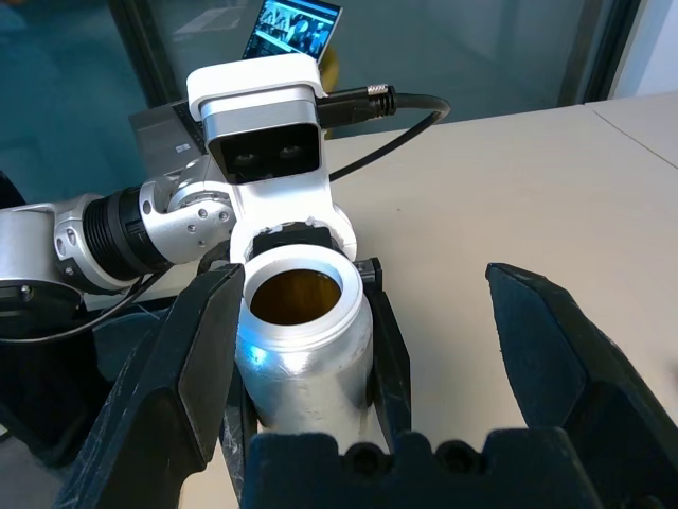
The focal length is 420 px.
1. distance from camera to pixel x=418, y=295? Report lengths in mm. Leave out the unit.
398
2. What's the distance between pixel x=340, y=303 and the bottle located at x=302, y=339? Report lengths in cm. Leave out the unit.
1.9
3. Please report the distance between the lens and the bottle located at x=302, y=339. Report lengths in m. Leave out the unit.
0.134
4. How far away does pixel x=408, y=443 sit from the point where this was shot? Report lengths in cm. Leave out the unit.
6.2
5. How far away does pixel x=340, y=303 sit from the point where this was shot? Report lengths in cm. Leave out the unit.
14.3
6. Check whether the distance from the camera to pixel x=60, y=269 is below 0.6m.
yes
